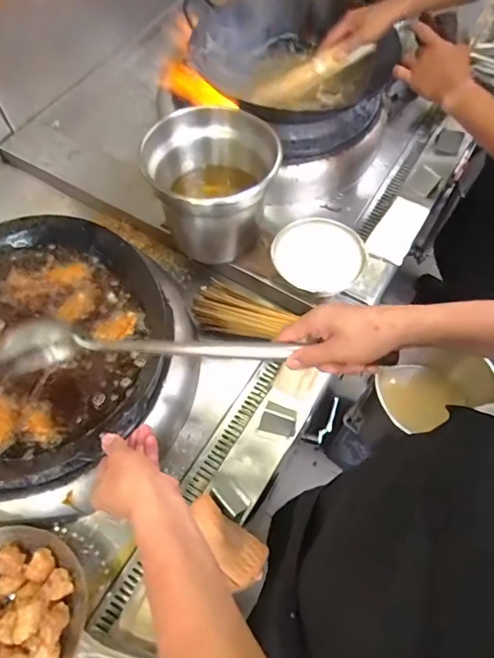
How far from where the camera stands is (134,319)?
2.294 ft

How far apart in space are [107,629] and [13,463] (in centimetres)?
26.8

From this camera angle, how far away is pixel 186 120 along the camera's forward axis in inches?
31.17

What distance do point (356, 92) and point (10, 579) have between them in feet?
3.52

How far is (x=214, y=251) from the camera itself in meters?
0.84

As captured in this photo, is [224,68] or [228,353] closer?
[228,353]

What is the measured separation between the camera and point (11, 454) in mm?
608

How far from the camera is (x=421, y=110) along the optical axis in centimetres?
108.3

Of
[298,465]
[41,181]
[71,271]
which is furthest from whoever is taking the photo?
[298,465]

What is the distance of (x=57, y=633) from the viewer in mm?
592

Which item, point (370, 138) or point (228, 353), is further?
point (370, 138)

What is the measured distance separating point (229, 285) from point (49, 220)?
0.35 metres

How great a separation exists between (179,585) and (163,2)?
1666 millimetres

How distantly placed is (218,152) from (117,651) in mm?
801

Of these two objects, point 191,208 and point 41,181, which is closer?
point 191,208

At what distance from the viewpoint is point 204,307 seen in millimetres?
821

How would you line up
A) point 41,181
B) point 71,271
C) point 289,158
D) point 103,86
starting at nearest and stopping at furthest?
point 71,271
point 289,158
point 41,181
point 103,86

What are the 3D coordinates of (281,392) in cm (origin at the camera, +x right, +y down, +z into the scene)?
(6.0, 11.1, 79.0)

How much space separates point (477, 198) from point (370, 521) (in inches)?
29.33

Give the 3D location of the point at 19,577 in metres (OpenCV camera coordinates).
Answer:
(-0.320, 0.350, 0.637)

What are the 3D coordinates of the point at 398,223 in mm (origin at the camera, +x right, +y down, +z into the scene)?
(306, -213, 921)

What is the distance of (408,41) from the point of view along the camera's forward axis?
3.069 ft

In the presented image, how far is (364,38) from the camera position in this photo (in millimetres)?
888
